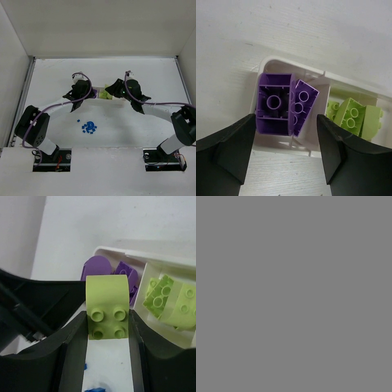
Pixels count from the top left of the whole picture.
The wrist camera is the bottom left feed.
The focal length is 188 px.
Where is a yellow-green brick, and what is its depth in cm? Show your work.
Position in the image: (107, 299)
Opposite edges: (106, 275), (108, 339)
Size in the image = √((108 - 106)² + (339 - 275)²) = 64 px
True size ≈ 5.0 cm
Depth = focal length · true size / size in the image = 188 · 5.0 / 64 = 14.7 cm
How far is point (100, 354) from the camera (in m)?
0.34
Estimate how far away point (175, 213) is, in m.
0.27
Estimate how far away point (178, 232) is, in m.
0.26
